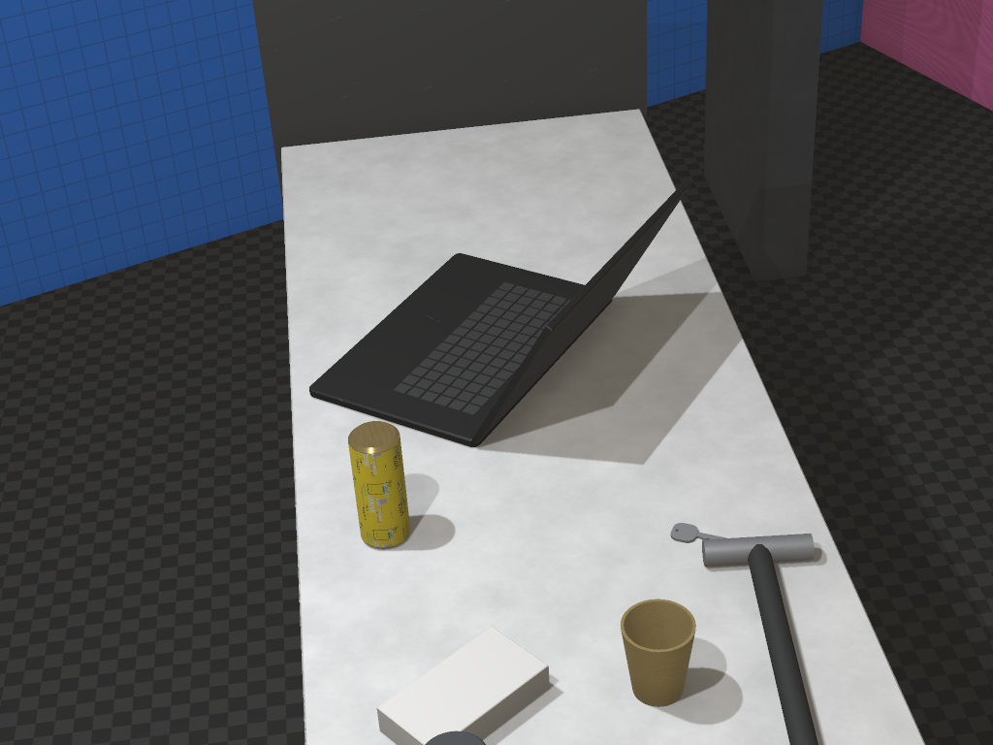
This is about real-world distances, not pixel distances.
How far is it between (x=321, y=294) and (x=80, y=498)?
1.350 m

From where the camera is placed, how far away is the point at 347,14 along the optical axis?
2.385 meters

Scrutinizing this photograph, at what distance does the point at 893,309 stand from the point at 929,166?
0.691 m

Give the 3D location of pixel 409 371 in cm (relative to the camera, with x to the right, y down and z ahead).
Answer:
(-10.4, -0.2, 197.1)

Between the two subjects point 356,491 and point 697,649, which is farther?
point 356,491

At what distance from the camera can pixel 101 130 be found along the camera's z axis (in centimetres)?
381.6

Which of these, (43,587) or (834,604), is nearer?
(834,604)

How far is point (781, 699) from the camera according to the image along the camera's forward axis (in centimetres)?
150.3

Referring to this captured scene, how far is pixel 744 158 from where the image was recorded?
3.773m

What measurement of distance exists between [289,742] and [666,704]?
4.421 ft

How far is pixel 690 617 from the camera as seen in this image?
1505 millimetres

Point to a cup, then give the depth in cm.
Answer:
[657,632], 154.1 cm

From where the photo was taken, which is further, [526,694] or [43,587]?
[43,587]

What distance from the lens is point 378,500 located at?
168.6 cm

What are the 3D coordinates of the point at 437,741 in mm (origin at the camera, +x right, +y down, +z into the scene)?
(-47, 294, 1312)

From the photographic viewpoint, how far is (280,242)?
4085 millimetres

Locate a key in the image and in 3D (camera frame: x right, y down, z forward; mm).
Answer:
[689,534], at (202, 168, 1716)

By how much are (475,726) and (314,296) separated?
0.808 m

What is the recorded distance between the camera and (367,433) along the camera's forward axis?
1672 millimetres
